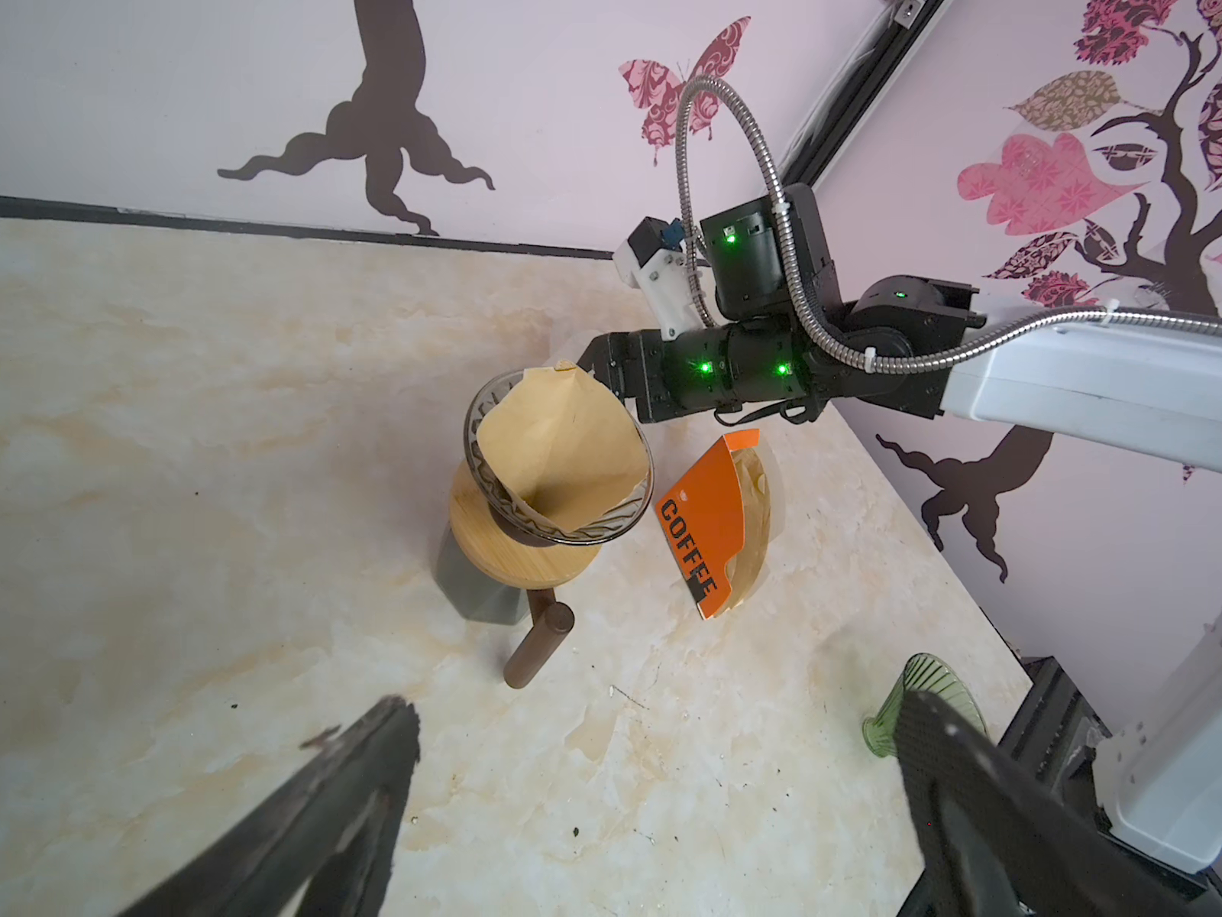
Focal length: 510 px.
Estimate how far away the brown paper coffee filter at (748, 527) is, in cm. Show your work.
Physical span ≈ 12.9 cm
Edges: (744, 597), (754, 448)
Span in pixels = √((754 - 744)² + (597 - 448)²) = 149 px
Distance = focal length · physical span / span in pixels = 510 · 12.9 / 149 = 44.2 cm
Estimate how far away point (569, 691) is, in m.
0.373
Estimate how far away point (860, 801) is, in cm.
43.4
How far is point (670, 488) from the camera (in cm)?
53.2
